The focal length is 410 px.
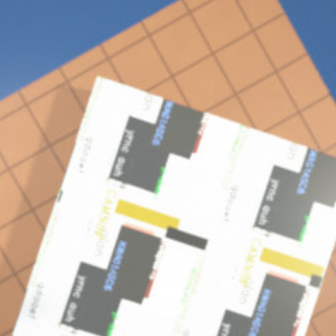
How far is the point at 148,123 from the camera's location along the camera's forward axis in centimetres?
27.8

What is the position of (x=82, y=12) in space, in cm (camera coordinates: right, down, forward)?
(-23.5, -41.6, 118.1)

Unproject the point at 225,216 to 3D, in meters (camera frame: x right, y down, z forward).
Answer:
(0.038, 0.034, 0.272)

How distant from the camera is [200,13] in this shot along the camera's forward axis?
329 millimetres

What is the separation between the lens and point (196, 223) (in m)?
0.271

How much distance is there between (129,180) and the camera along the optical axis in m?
0.273

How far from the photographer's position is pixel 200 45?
12.80 inches

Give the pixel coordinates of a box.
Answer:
(177, 267)

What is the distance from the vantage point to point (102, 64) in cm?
32.0

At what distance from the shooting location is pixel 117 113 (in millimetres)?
279

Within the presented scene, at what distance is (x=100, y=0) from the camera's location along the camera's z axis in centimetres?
118.7
